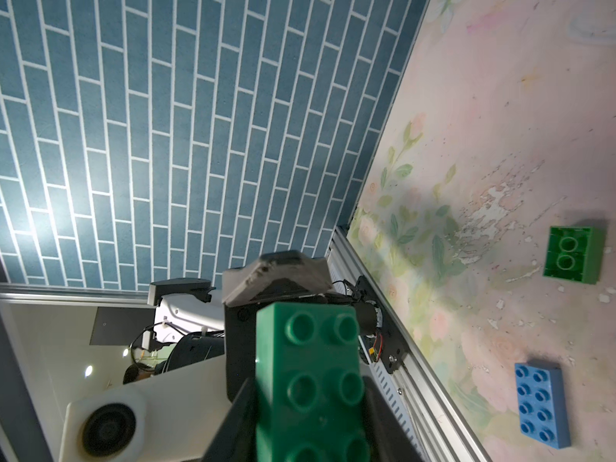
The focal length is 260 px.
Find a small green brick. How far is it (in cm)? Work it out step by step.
Pixel: (573, 260)
Edges: (570, 280), (579, 226)
Size in the image = √((579 − 570)² + (280 − 226)²) = 55 px
True size ≈ 4.8 cm
Depth = focal length × true size ÷ size in the image = 260 × 4.8 ÷ 55 = 22.7 cm
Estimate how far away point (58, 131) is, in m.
0.529
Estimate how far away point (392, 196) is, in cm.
54.1
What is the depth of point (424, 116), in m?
0.481
